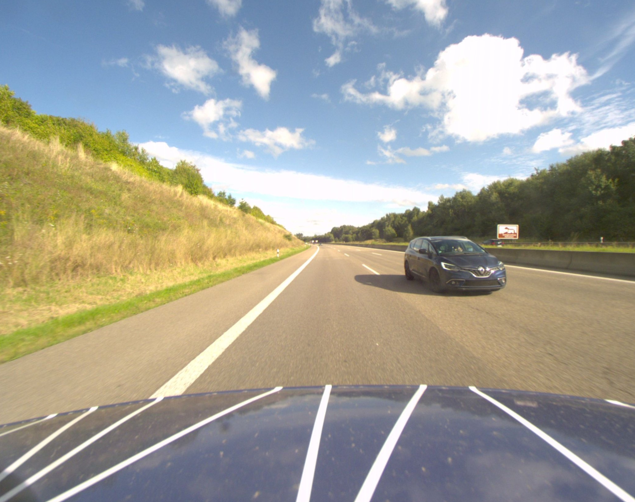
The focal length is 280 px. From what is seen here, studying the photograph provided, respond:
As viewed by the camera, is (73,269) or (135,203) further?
(135,203)

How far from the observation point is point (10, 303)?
7400 millimetres

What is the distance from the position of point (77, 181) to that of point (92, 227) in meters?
5.82

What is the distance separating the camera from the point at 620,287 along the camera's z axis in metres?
8.24

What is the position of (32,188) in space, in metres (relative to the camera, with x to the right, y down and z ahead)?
(-13.49, -2.99, 13.86)

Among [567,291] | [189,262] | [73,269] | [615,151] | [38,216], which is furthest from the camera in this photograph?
[615,151]

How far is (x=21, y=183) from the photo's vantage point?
13.6 meters

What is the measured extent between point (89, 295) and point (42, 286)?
44.0 inches

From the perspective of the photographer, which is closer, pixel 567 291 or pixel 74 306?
pixel 567 291

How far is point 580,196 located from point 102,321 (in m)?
67.8

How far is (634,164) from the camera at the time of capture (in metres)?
42.6

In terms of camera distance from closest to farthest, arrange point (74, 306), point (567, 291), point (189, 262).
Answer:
point (567, 291), point (74, 306), point (189, 262)

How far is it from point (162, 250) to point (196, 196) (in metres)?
27.7

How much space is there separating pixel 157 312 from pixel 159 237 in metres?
12.6

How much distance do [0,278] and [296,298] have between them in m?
7.69

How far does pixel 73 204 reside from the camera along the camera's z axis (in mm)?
15134

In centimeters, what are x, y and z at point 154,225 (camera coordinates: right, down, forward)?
(-1062, -172, 1882)

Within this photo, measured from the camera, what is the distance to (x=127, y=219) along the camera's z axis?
18.1 metres

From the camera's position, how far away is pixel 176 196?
1296 inches

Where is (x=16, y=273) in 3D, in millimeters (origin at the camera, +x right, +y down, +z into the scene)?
(-8215, 595, 8058)

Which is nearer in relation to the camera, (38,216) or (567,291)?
(567,291)

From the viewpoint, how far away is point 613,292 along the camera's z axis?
765 cm

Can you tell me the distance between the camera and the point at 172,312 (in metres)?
7.40
